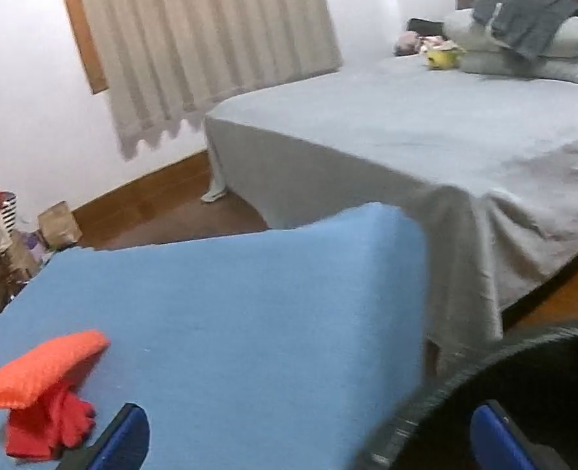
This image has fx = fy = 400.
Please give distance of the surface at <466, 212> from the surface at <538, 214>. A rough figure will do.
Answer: around 0.2 metres
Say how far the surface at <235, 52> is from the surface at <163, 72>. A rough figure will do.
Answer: around 0.5 metres
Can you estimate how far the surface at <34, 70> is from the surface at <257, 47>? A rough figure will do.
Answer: around 1.4 metres
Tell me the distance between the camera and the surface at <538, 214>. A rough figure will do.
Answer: around 0.7 metres
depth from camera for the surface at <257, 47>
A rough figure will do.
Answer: around 2.4 metres
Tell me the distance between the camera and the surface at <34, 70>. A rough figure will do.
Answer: around 1.9 metres
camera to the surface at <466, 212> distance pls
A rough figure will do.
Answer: around 0.6 metres
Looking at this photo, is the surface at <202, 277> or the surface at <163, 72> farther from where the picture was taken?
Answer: the surface at <163, 72>
